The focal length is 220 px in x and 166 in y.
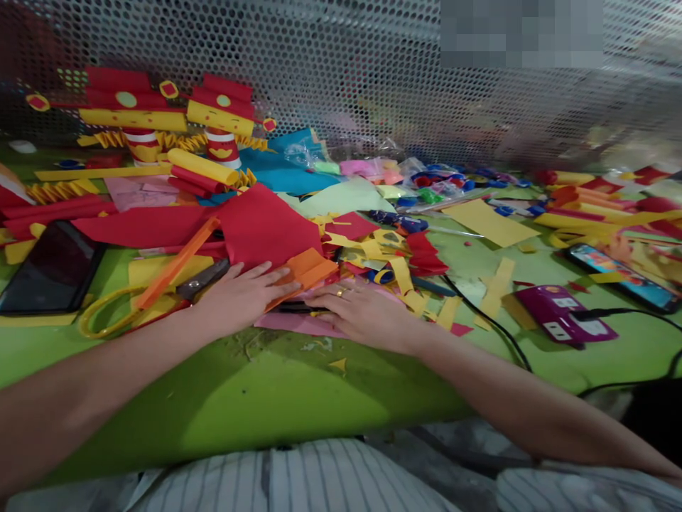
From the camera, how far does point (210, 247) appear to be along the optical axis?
0.911ft

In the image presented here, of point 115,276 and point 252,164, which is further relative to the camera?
point 252,164

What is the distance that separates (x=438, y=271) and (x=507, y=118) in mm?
673

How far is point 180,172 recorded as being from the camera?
1.075 ft

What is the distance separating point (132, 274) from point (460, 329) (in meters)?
0.44

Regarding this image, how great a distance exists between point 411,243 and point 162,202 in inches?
16.79

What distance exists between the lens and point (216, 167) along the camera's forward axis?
12.93 inches

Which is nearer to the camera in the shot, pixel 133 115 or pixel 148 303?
pixel 148 303

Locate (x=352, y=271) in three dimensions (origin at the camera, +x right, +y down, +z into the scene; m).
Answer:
(0.014, 0.031, 0.340)

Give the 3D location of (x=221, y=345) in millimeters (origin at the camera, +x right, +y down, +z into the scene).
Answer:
(-125, 128, 211)

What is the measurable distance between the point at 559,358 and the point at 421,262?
223mm

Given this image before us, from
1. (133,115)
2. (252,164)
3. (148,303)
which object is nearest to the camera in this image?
(148,303)

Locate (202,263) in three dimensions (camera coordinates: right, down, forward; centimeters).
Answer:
(-18.6, 1.3, 26.6)

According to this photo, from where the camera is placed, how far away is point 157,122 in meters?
0.30

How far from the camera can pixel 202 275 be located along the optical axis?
0.25 meters

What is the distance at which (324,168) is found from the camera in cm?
45.7

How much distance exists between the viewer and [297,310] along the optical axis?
269 millimetres

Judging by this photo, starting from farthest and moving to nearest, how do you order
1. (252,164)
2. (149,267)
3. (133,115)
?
(252,164)
(133,115)
(149,267)

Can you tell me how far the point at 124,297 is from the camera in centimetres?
20.3

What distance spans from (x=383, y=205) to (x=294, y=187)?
17.6cm

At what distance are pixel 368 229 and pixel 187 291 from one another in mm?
311

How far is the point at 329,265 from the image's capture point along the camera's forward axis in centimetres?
32.5
